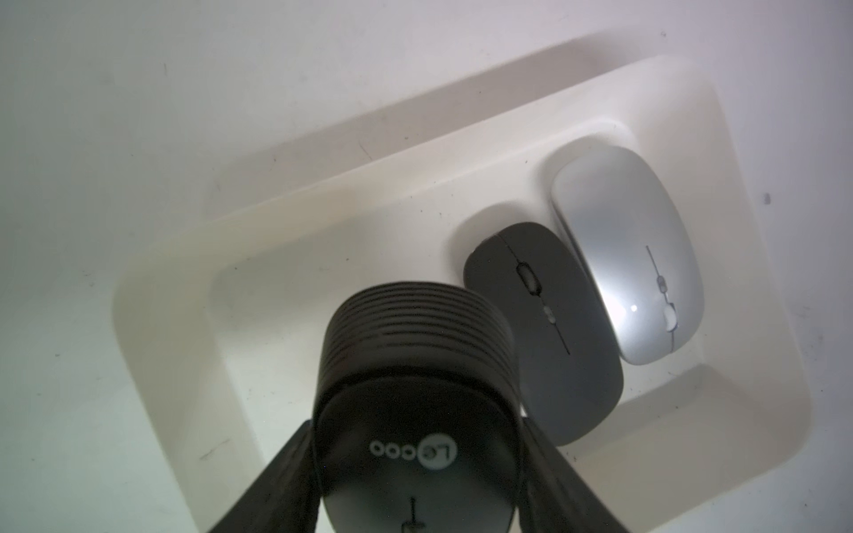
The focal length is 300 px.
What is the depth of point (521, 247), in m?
0.149
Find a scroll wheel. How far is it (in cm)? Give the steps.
Location: (525, 272)
Edges: (519, 263), (538, 294)
Span in pixels = √((538 − 519)² + (294 − 263)²) = 36 px
Actual span ≈ 1.7 cm
Depth = focal length × actual span ÷ span in pixels = 300 × 1.7 ÷ 36 = 14.2 cm
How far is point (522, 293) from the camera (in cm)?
14.8
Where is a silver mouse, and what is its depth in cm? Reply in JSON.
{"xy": [620, 219], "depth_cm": 15.9}
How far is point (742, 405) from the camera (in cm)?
18.0
